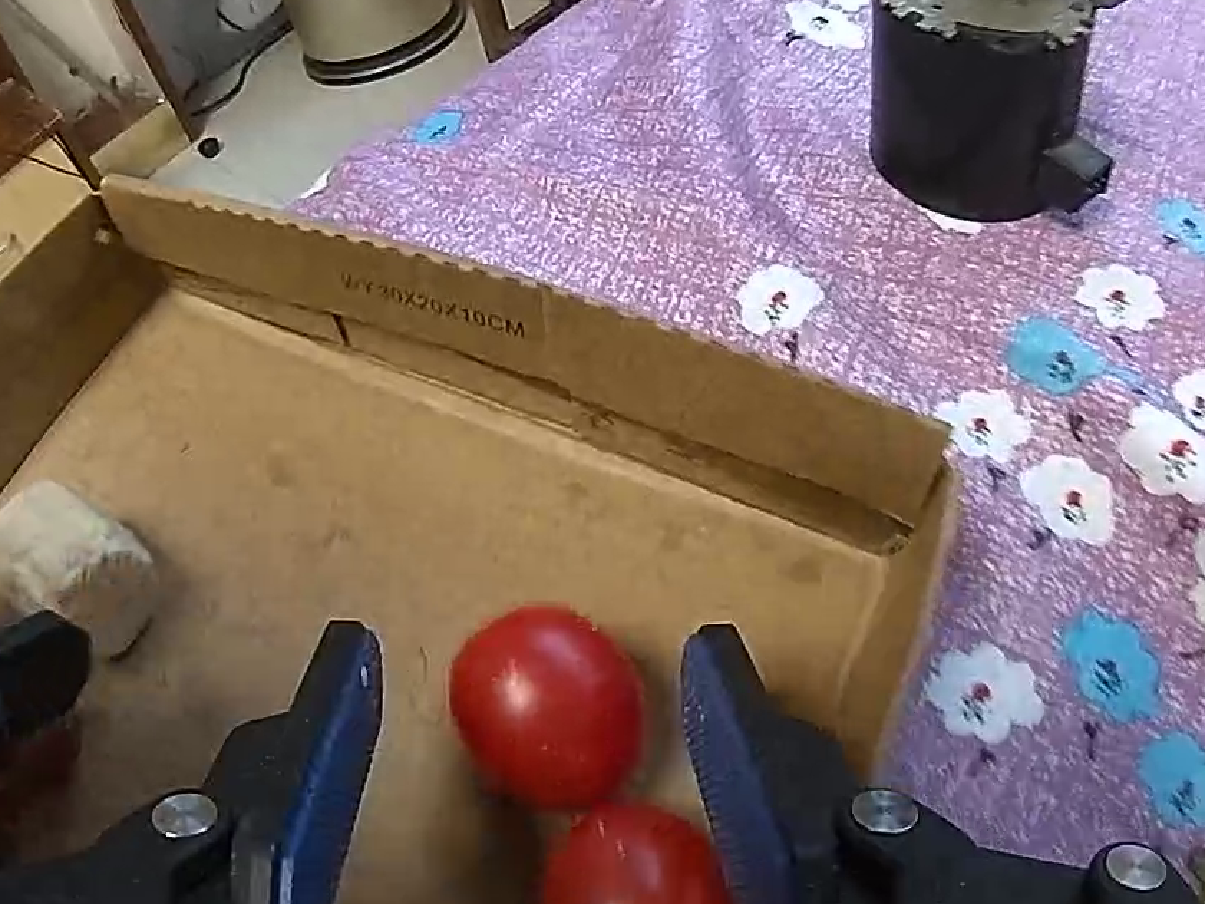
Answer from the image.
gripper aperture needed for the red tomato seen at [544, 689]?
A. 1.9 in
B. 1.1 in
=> B
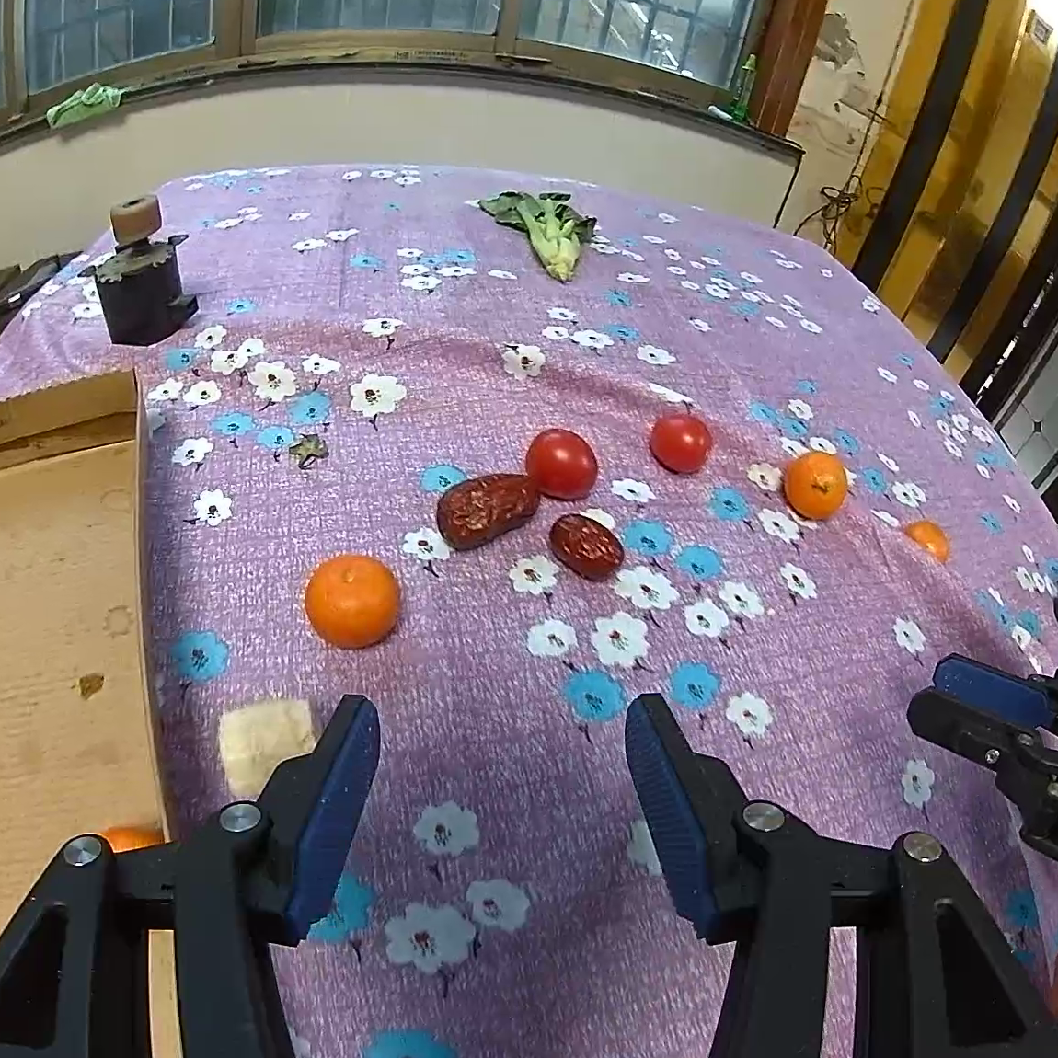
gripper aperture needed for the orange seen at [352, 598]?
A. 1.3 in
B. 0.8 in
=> A
